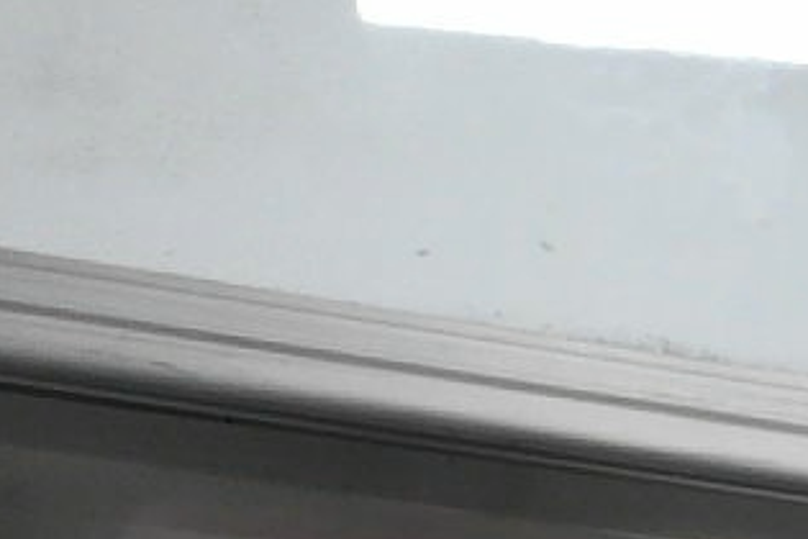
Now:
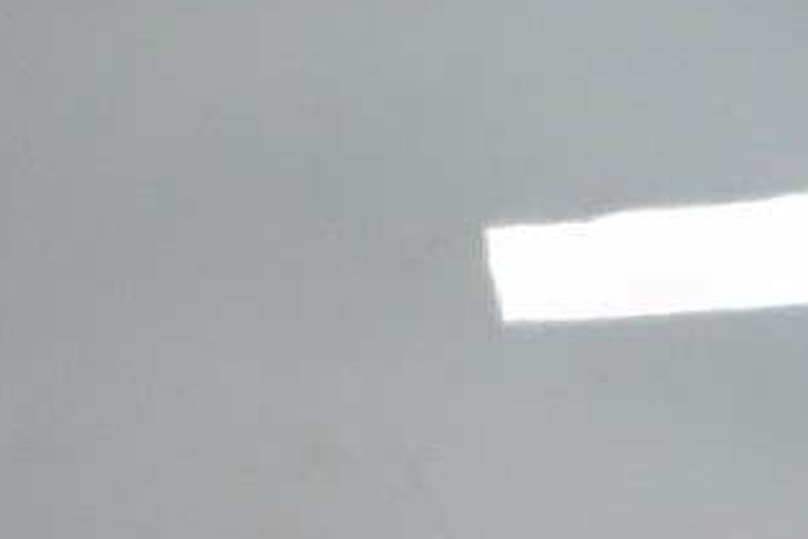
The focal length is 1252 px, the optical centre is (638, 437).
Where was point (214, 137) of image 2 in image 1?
out of view
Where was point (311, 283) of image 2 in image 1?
out of view
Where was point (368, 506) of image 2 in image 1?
[186, 23]
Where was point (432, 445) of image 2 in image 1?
out of view
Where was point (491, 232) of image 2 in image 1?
out of view
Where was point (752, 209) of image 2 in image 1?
out of view
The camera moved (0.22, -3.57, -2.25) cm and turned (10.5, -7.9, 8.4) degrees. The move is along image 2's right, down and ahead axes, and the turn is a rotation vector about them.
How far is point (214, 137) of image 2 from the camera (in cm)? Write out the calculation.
In image 1: out of view, so can't triangulate
Estimated depth ~ 29.9 cm
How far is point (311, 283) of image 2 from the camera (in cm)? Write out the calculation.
In image 1: out of view, so can't triangulate
Estimated depth ~ 28.6 cm
